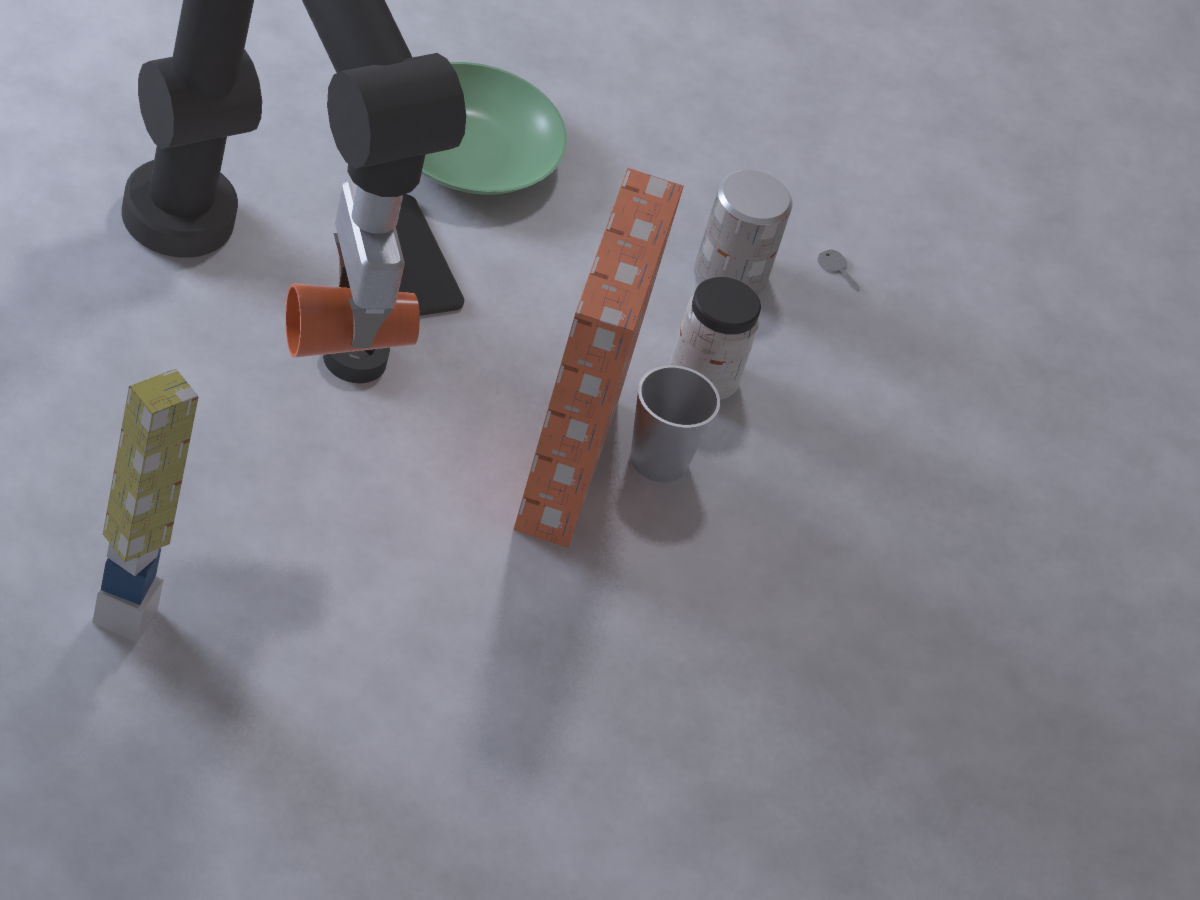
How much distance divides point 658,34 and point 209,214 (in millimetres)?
598

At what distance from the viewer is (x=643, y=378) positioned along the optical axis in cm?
389.1

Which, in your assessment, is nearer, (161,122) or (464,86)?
(161,122)

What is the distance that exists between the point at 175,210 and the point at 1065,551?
35.46 inches

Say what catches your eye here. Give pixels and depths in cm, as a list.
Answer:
- cup [671, 421]: 394.9 cm

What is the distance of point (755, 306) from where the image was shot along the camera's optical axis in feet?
12.988

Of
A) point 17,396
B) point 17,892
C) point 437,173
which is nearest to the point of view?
point 17,892

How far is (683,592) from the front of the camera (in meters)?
3.845

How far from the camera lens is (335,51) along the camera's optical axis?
11.636ft

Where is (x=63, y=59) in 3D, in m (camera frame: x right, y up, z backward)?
(-0.529, 0.385, -4.151)

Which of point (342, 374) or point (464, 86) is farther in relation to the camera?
point (464, 86)

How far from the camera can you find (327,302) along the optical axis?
3678 millimetres

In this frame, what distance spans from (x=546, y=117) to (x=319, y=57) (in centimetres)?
23.9

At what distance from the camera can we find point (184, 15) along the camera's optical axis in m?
3.824

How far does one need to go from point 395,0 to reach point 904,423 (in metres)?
0.713

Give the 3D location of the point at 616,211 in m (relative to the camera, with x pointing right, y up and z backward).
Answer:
(0.015, 0.212, -3.740)

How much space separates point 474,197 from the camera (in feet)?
13.575

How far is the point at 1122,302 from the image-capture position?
13.865 ft
